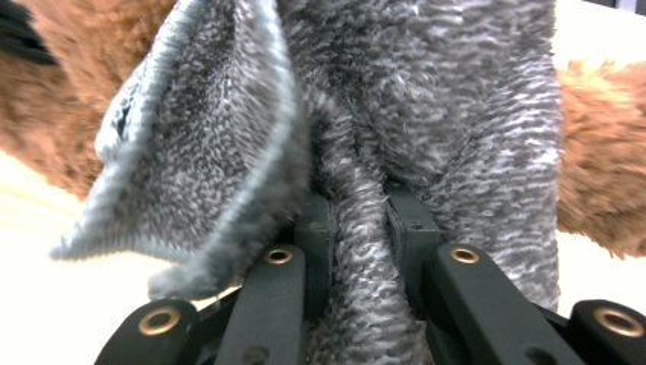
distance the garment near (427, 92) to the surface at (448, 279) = 1.8 in.
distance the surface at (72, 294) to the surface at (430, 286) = 7.7 in.
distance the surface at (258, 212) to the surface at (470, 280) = 1.9 in.
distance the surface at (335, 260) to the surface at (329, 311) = 0.5 in.
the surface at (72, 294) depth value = 7.1 in.
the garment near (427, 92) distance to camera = 3.3 in.
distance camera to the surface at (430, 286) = 2.9 in.
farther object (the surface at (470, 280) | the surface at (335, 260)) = The surface at (335, 260).
